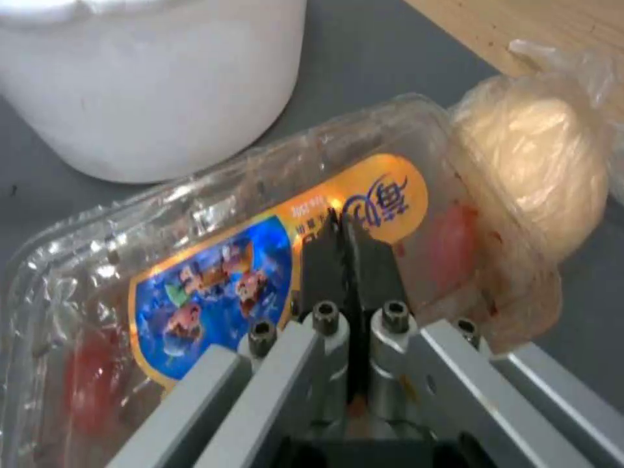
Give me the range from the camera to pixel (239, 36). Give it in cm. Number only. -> 15.5
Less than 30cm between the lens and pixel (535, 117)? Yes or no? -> Yes.
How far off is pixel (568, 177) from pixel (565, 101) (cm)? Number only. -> 2.8
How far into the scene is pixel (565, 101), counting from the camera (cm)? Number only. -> 14.2
